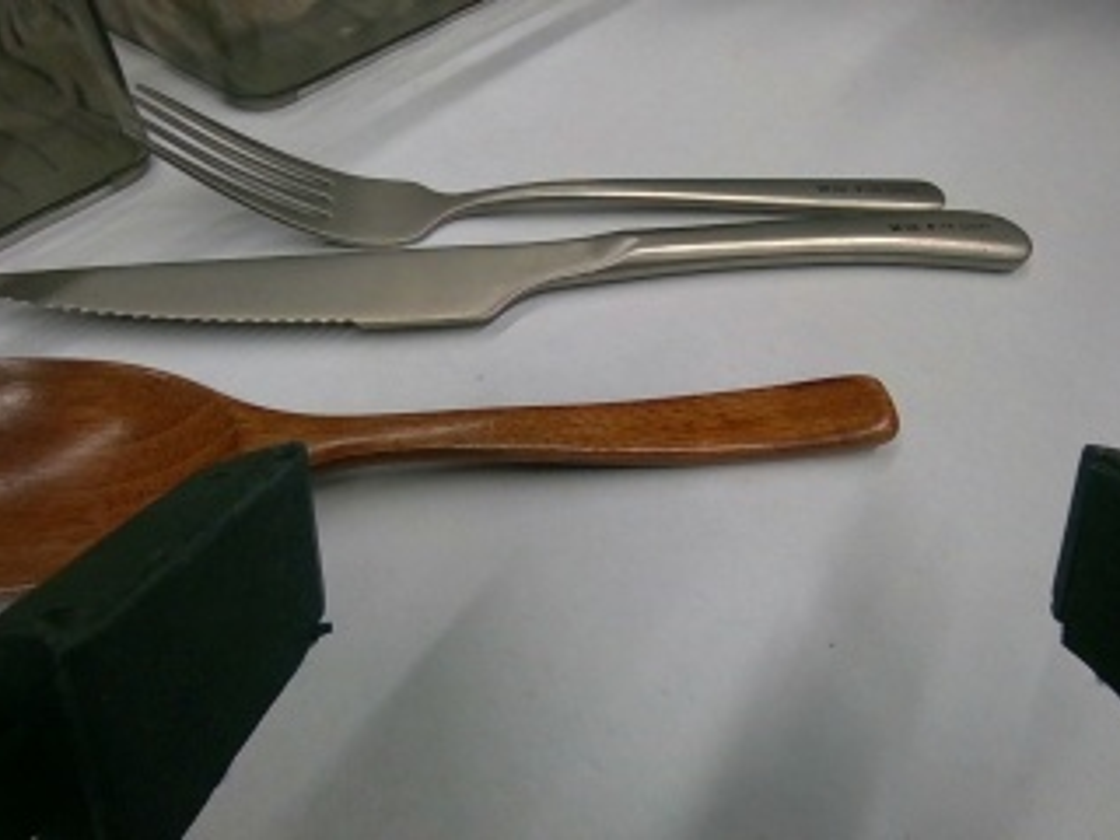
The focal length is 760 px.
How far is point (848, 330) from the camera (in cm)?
16.9
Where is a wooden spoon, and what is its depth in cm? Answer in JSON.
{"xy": [33, 446], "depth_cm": 11.2}
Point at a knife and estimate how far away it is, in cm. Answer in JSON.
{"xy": [432, 288], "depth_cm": 15.6}
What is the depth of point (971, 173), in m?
0.217
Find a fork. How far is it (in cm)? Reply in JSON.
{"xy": [358, 211], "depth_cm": 17.0}
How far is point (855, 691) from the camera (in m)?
0.118
